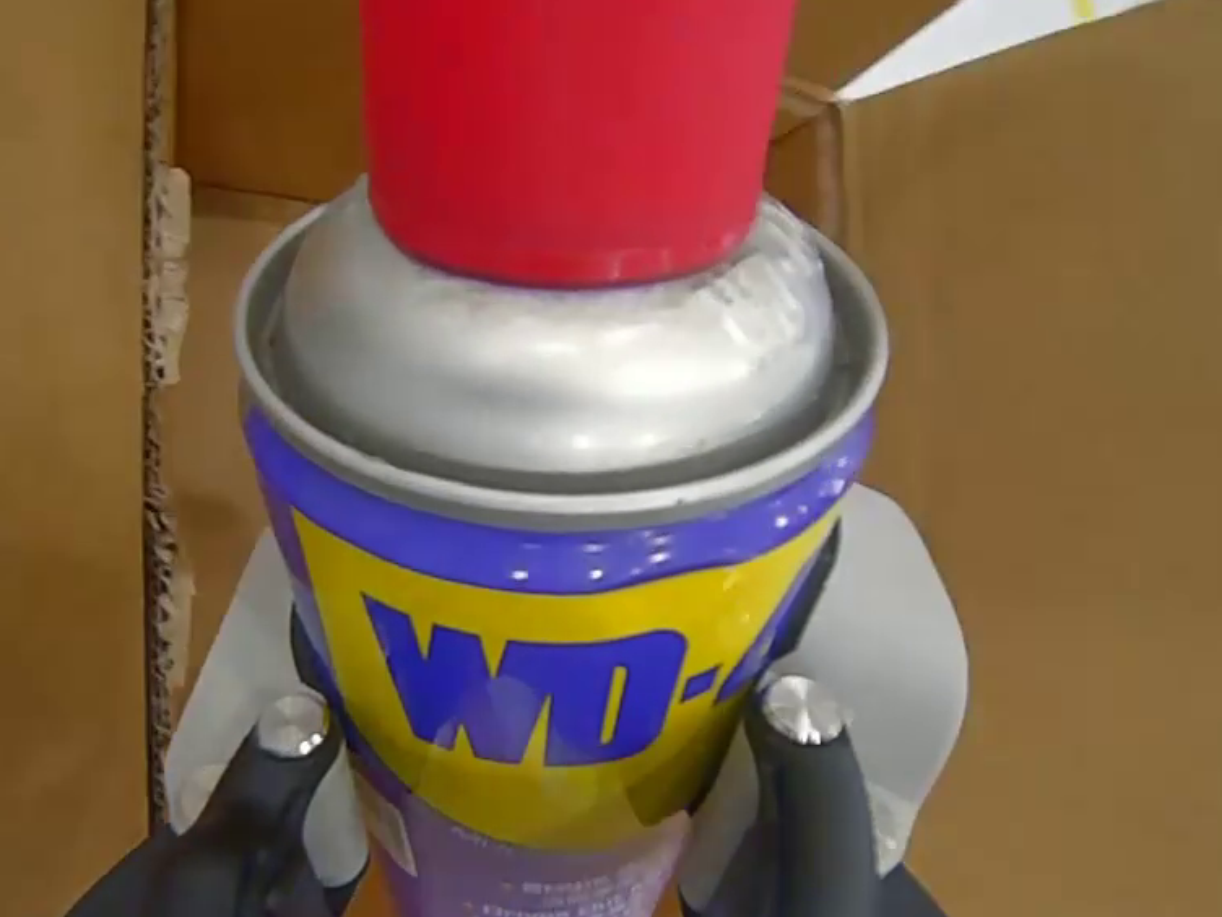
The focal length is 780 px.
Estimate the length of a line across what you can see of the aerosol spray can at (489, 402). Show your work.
Physical size ≈ 6.0 cm
Opposite edges: (245, 426), (884, 364)
Size in pixels = √((884 - 245)² + (426 - 364)²) = 642 px
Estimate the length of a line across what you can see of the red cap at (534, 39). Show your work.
Physical size ≈ 3.2 cm
Opposite edges: (364, 39), (787, 39)
Size in pixels = 787 - 364 = 423 px
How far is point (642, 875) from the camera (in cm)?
11.1
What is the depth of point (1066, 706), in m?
0.230
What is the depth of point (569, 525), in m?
0.063
